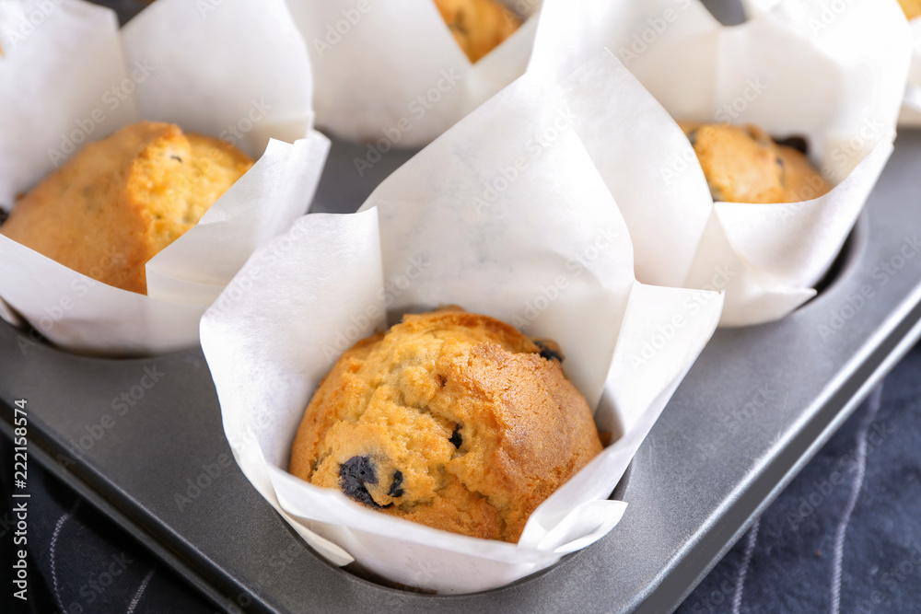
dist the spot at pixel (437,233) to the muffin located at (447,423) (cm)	4
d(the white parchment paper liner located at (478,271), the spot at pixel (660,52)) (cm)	8
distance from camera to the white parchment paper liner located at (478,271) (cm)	26
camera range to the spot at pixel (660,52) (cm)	30
